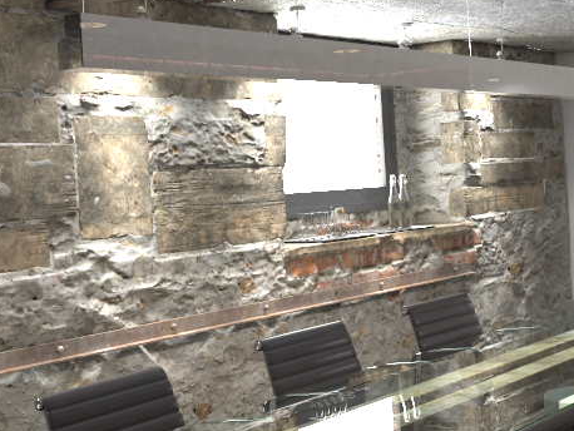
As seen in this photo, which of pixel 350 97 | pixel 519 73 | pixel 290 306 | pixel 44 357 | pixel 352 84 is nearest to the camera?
pixel 352 84

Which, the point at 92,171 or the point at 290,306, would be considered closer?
the point at 92,171

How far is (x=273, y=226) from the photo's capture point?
5101 mm

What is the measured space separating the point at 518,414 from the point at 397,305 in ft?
9.34

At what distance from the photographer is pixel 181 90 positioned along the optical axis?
4.67 meters

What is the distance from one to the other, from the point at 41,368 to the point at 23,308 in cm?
24

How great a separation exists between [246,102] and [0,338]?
158cm

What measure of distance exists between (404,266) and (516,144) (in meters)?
1.51

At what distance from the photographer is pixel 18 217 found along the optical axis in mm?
4041

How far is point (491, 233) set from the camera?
21.7 ft

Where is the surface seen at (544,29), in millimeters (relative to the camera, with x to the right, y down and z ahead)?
(1454, -1053, 6141)

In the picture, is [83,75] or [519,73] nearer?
[519,73]

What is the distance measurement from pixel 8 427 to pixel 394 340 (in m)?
2.37

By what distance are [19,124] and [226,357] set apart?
139cm

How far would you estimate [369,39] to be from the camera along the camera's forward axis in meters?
6.24

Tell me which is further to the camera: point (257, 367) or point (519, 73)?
point (257, 367)

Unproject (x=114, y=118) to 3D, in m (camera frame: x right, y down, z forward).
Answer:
(-0.66, -0.38, 4.39)

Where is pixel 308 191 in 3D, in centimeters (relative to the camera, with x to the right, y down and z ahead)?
(12, -13, 593)

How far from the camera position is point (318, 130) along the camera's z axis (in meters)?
6.00

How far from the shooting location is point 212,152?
15.7 feet

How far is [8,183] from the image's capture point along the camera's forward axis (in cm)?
401

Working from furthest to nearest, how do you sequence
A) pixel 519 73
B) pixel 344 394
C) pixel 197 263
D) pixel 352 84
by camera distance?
pixel 197 263, pixel 519 73, pixel 344 394, pixel 352 84

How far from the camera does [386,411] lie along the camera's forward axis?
3149 mm
